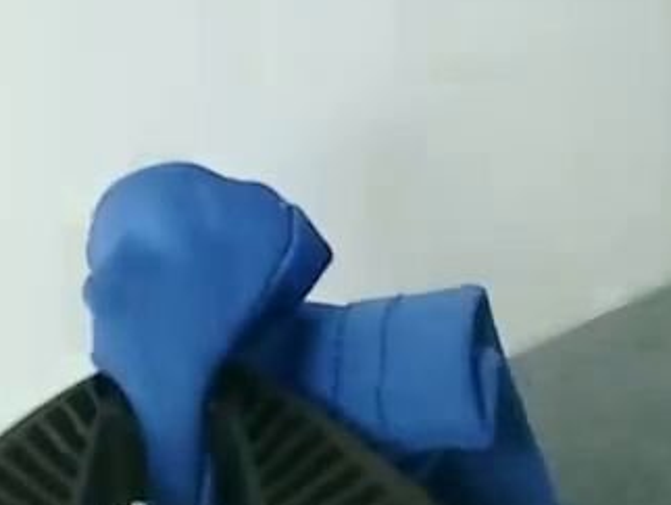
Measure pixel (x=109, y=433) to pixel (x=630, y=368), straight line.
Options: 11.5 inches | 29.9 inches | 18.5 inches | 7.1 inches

18.5 inches

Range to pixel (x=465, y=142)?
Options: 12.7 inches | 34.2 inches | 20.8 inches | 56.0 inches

20.8 inches

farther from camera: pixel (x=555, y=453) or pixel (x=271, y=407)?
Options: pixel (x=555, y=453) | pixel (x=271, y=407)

pixel (x=555, y=453)

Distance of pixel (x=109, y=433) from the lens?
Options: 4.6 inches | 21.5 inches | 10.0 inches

4.6 inches

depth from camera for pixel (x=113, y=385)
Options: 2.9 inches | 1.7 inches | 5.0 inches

5.0 inches

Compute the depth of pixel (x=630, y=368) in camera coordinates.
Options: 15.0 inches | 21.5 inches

21.5 inches

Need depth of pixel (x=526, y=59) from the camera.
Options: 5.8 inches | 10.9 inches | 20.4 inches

20.4 inches

